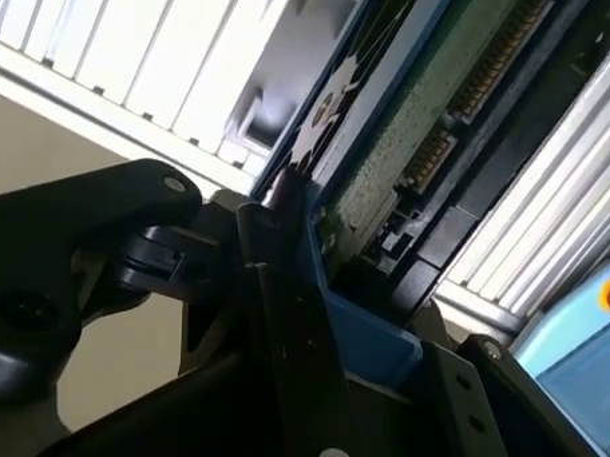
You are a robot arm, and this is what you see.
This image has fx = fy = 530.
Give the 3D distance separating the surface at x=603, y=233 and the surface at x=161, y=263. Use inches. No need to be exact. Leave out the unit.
19

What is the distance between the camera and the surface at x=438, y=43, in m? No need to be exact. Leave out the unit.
0.12

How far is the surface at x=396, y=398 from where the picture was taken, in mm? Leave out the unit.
94

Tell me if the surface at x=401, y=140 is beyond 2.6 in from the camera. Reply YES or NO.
YES

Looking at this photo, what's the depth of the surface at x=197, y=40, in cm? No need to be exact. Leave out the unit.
40

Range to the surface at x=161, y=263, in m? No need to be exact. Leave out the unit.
0.10

